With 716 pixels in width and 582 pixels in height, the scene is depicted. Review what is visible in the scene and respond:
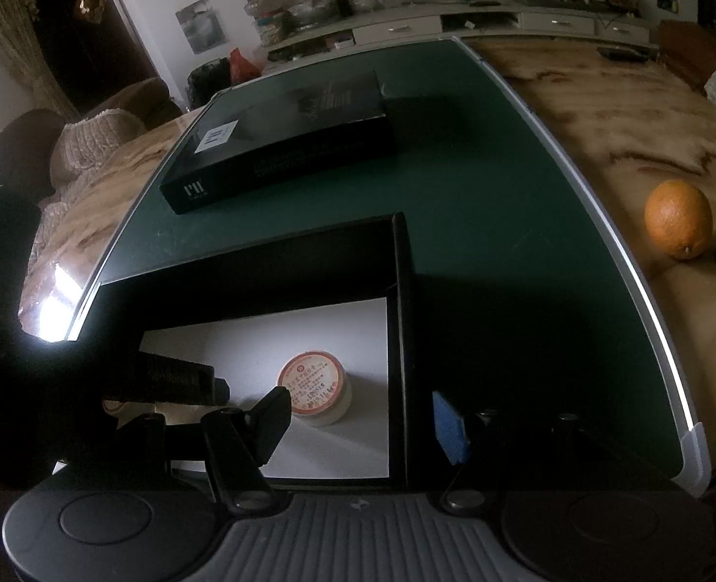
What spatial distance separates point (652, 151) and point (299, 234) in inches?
16.41

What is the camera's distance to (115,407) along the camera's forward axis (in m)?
0.212

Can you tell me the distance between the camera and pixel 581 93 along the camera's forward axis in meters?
0.411

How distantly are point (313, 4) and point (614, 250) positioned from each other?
6.624 feet

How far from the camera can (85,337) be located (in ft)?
0.764

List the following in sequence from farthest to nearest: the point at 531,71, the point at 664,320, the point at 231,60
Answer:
the point at 231,60
the point at 531,71
the point at 664,320

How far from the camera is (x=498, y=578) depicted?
1.28 inches

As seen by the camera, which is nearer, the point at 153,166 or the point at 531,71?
the point at 531,71

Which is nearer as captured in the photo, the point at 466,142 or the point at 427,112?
the point at 466,142

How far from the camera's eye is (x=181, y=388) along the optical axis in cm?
14.1

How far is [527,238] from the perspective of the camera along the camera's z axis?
25.3cm

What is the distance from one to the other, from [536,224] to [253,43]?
214.9cm

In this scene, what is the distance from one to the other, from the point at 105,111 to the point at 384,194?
146.0 cm

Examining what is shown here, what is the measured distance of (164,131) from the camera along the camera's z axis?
2.394ft

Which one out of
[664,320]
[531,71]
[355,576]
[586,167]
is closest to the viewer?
[355,576]

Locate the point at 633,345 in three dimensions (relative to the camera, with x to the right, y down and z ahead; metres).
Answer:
(0.175, 0.033, 0.181)

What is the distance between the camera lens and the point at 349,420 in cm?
20.0

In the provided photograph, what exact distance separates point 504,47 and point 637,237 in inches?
22.52

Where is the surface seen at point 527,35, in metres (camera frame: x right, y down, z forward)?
(0.904, -1.393, 1.451)

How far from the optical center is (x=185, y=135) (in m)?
0.597

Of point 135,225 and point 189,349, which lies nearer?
point 189,349

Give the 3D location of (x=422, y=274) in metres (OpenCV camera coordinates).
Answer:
(0.046, -0.012, 0.256)

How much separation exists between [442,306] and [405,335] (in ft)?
0.272
